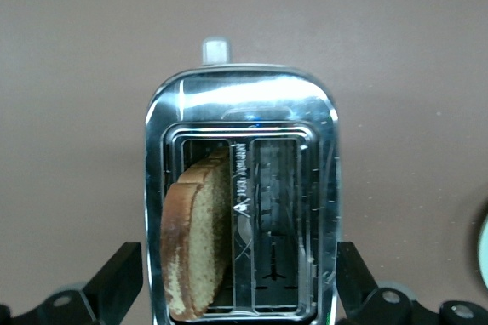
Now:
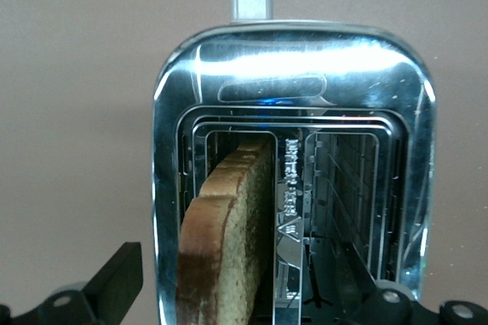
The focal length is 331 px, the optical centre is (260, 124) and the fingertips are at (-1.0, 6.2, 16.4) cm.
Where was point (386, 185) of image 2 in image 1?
[307, 175]
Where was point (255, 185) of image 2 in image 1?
[221, 182]
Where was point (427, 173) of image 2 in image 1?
[334, 164]
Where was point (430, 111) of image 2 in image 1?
[332, 122]
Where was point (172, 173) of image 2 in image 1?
[159, 170]
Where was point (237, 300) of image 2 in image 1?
[205, 261]
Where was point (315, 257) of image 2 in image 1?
[274, 245]
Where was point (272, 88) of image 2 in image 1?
[226, 109]
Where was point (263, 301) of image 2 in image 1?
[230, 277]
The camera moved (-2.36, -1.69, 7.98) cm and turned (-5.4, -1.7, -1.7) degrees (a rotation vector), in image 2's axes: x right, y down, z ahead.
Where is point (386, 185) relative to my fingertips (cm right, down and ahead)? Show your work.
Match in image 1: (307, 175)
Lens distortion: small
Corrected for the turn = (307, 175) rotated by (5.4, 1.7, 1.7) degrees = (315, 145)
Shift in x = 315 - 386 = -71 px
Pixels from centre = 315 - 260 = 55 px
Depth = (focal length × move right - pixels from centre × move ahead) / shift = (331 × (-2.36) - 55 × 7.98) / (-71) = (-781.16 - 438.9) / (-71) = -1220.06 / (-71) = 17.2 cm
Right of the camera = (x - centre x) × depth / focal length = (386 - 260) × 17.2 / 331 = 6.5 cm
Down from the camera = (y - centre y) × depth / focal length = (185 - 124) × 17.2 / 331 = 3.2 cm
Offset = (right, down, depth) - fingertips = (6.5, 3.2, 17.2) - (-1.0, 6.2, 16.4) = (7.5, -3.0, 0.8) cm
Would closing now pinch that exact spot? no
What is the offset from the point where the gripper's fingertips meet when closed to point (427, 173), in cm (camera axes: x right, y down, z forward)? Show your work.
Match in image 1: (334, 164)
Lens distortion: small
Corrected for the turn = (334, 164) rotated by (5.4, 1.7, 1.7) degrees = (343, 135)
Shift in x = 343 - 427 = -84 px
Pixels from centre = 343 - 260 = 83 px
Depth = (focal length × move right - pixels from centre × move ahead) / shift = (331 × (-2.36) - 83 × 7.98) / (-84) = (-781.16 - 662.34) / (-84) = -1443.5 / (-84) = 17.2 cm
Right of the camera = (x - centre x) × depth / focal length = (427 - 260) × 17.2 / 331 = 8.7 cm
Down from the camera = (y - centre y) × depth / focal length = (173 - 124) × 17.2 / 331 = 2.5 cm
Offset = (right, down, depth) - fingertips = (8.7, 2.5, 17.2) - (-1.0, 6.2, 16.4) = (9.7, -3.7, 0.8) cm
Would closing now pinch that exact spot? no
